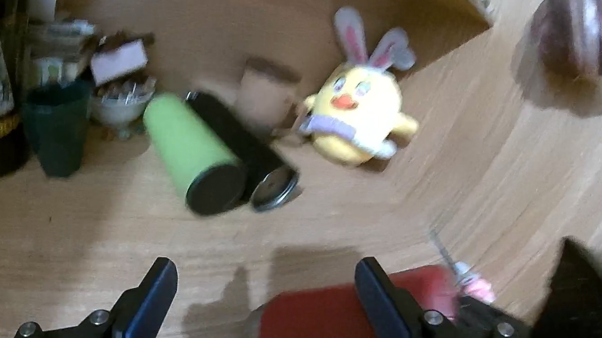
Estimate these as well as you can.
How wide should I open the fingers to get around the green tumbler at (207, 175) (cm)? It's about 6 cm across.
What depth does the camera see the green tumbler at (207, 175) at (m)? Maybe 0.24 m.
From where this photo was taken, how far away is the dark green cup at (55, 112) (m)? 0.18 m.
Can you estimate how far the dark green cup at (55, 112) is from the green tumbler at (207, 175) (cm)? It comes to 15 cm.
